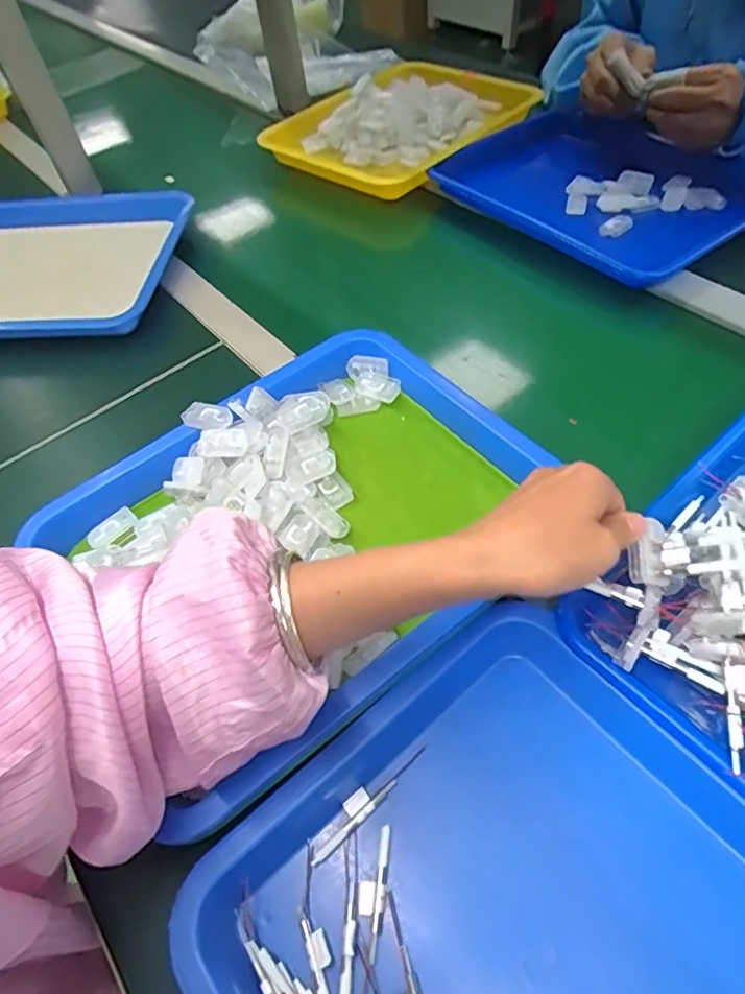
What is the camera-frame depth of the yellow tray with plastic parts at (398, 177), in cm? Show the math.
Edge pixels: (257, 142), (541, 95)
Physical span parallel to the image plane ≈ 40.1 cm
Apparent span = √((541 − 257)² + (142 − 95)²) = 288 px
Focal length ≈ 590 px
Distance = focal length × physical span ÷ apparent span = 590 × 40.1 ÷ 288 = 82.1 cm
